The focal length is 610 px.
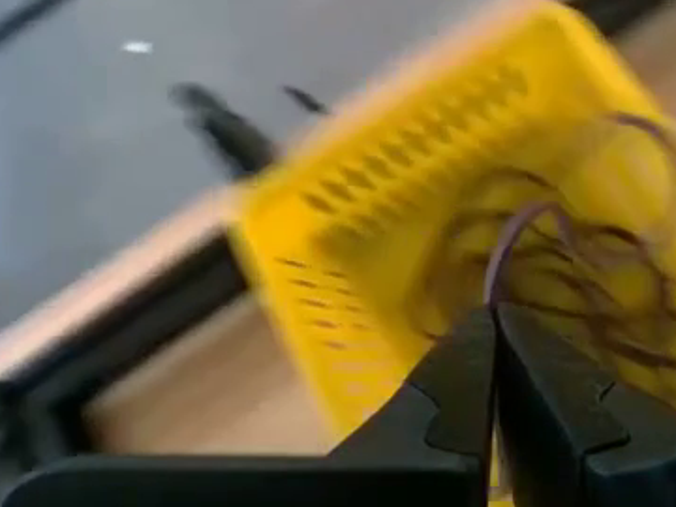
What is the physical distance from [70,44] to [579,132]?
1.621m

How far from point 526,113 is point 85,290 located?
18.1cm

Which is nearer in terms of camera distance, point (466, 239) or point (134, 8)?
point (466, 239)

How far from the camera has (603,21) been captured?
199 mm

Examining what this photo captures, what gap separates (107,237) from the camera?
4.553ft

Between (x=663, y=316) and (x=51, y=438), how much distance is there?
0.680ft

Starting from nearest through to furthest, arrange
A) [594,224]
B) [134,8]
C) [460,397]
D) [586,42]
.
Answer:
[460,397]
[586,42]
[594,224]
[134,8]

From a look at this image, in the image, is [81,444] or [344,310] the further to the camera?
[81,444]

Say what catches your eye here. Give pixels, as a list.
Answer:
- thin olive-tan band (498, 252)

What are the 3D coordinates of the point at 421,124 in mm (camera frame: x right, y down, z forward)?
(25, -39, 179)

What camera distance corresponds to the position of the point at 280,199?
0.599 ft

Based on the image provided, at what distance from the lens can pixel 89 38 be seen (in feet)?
5.085

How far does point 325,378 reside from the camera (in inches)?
6.44

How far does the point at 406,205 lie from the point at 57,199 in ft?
4.632

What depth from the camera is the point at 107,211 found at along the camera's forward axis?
1.406 meters

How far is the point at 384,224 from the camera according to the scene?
0.211 metres

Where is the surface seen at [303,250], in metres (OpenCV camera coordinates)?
(-0.010, -0.001, 0.196)

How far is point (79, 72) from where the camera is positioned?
5.033 ft
